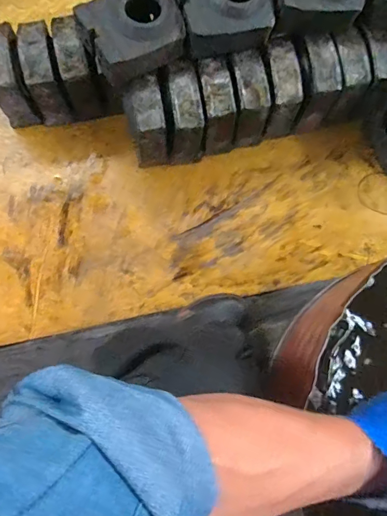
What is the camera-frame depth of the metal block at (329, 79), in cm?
93.2
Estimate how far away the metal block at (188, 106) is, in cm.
92.0
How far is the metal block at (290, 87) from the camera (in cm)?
93.9
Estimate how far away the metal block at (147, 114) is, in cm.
90.9
